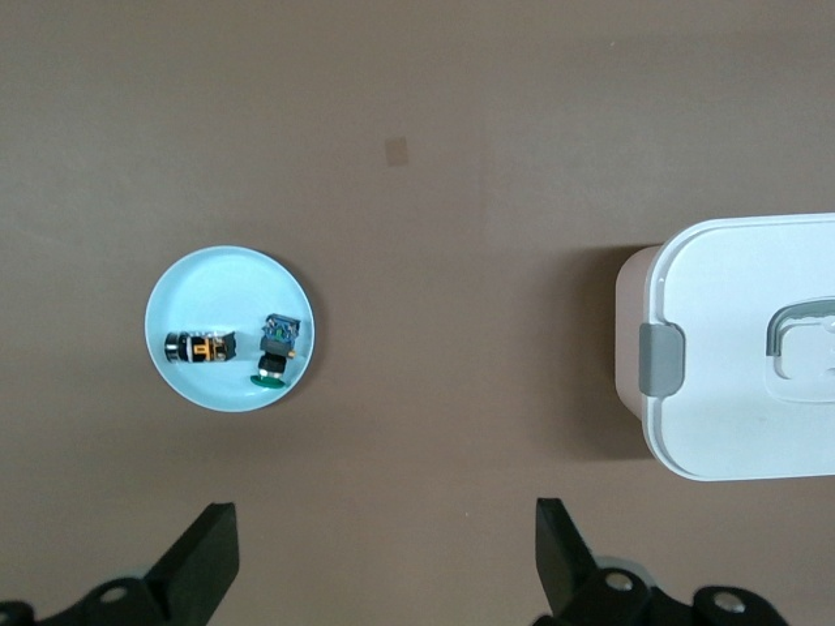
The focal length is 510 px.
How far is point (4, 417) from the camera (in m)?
0.575
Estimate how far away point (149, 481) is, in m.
0.590
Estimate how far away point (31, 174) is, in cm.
54.3
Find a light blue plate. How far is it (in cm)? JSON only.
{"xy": [225, 287], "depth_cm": 56.4}
